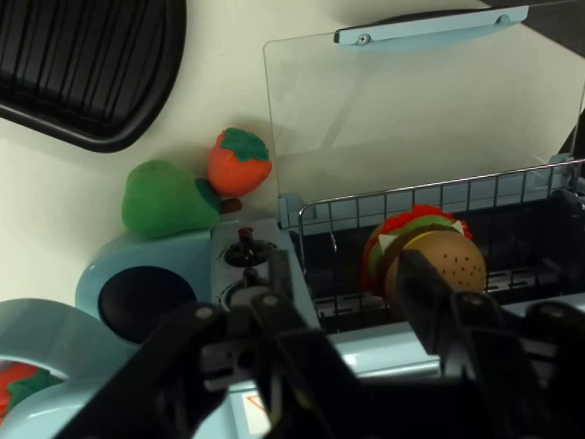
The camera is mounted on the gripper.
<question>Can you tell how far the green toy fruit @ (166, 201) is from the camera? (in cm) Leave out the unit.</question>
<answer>34.1</answer>
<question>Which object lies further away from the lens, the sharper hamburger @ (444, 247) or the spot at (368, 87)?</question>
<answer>spot at (368, 87)</answer>
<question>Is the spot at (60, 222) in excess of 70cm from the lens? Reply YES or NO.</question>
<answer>NO</answer>
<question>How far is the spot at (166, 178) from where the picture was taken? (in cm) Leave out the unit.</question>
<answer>34.6</answer>
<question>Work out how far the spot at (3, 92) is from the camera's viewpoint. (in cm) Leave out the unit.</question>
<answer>33.4</answer>
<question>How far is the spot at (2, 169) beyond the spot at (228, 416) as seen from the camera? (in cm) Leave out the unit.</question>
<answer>13.0</answer>
